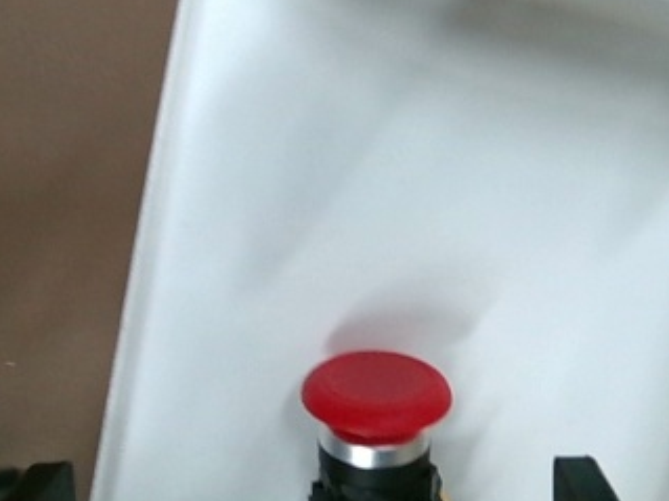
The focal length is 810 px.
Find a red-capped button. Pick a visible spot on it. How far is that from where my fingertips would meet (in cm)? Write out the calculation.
Where the fingertips would meet: pixel (314, 474), depth ≈ 16.4 cm
Red-capped button: pixel (374, 397), depth ≈ 20.0 cm
Ahead = object depth − fingertip depth = 20.0 − 16.4 = 3.6 cm
Right of the fingertips ≈ 1.2 cm
Down from the fingertips ≈ -0.6 cm
Total distance = √(ahead² + right² + down²) = √(3.6² + 1.2² + (-0.6)²) = 3.8 cm
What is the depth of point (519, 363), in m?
0.23
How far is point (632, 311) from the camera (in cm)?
23.5
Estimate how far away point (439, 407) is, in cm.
20.0
